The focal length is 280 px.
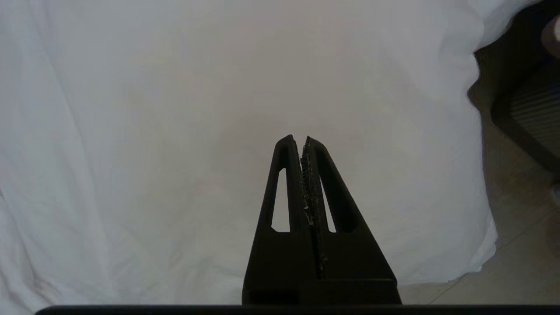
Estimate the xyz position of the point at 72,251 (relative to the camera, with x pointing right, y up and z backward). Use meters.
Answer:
(-0.159, -0.070, -0.216)

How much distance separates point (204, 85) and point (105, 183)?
10.4 cm

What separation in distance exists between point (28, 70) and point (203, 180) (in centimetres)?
14.7

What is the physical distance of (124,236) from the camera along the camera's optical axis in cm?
21.9

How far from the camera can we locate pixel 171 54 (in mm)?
214

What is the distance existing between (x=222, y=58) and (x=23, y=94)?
0.145 m

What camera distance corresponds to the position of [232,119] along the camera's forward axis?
227mm

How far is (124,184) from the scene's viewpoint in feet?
0.707

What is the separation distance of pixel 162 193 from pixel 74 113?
3.34 inches

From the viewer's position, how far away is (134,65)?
0.208 m

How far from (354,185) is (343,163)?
2.1cm

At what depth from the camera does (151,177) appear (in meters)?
0.215

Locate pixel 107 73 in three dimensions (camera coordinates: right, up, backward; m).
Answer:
(-0.125, 0.062, -0.204)

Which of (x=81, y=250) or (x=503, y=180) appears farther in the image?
(x=503, y=180)

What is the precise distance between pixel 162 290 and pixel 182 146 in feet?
0.400

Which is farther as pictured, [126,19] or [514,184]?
[514,184]

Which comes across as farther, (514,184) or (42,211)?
(514,184)

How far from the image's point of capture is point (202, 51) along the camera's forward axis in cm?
21.8

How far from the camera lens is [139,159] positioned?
21.2cm

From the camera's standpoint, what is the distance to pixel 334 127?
23.4 centimetres

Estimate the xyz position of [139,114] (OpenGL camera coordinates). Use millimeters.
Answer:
(-105, 33, -209)
